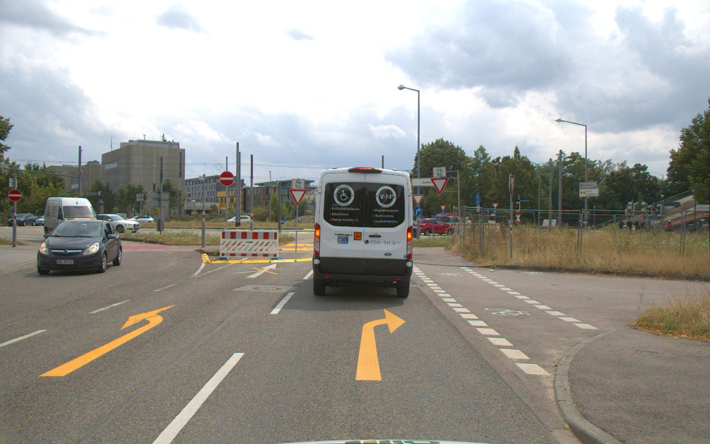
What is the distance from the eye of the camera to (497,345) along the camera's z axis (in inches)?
298

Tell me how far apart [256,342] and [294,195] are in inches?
799

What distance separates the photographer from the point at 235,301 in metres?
11.2

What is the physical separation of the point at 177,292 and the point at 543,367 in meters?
8.35

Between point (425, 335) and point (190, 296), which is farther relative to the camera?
point (190, 296)

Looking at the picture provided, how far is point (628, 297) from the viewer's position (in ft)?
44.2

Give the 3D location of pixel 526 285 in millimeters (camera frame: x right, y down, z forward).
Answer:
(4281, 1648, 15461)

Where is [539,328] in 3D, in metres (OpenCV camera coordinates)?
(2.69, 1.58, 9.00)

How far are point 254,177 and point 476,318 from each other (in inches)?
899

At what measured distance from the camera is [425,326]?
351 inches

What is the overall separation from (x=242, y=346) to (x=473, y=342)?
2951 mm

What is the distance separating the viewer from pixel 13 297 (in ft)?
39.4

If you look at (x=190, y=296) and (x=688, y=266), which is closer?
(x=190, y=296)

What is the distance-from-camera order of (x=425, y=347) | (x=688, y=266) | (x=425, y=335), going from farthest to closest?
1. (x=688, y=266)
2. (x=425, y=335)
3. (x=425, y=347)

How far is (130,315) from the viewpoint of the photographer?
9640mm

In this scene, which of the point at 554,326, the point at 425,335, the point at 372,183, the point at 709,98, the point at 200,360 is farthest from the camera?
the point at 709,98

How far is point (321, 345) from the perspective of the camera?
7399 mm

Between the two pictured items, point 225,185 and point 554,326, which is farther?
point 225,185

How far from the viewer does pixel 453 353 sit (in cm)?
702

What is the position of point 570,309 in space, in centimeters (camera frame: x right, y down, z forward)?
(396, 164, 1129)

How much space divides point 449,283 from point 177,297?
6.92 meters

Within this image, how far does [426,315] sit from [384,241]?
174 cm

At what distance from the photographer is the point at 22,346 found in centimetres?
742
